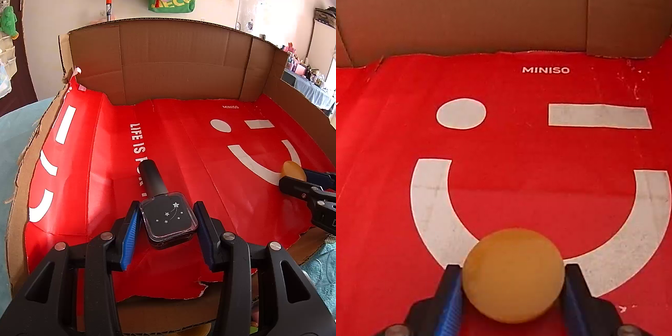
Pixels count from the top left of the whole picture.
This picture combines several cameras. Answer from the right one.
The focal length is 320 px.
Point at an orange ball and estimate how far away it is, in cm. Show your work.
Pixel: (513, 277)
Endpoints: (462, 276), (564, 276)
Span in the image = 564 - 462 = 102 px
Physical span: about 3.7 cm
Distance from the camera = focal length * physical span / span in the image = 320 * 3.7 / 102 = 11.6 cm
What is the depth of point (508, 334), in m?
0.12
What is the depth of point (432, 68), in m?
0.23
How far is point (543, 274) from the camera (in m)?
0.11
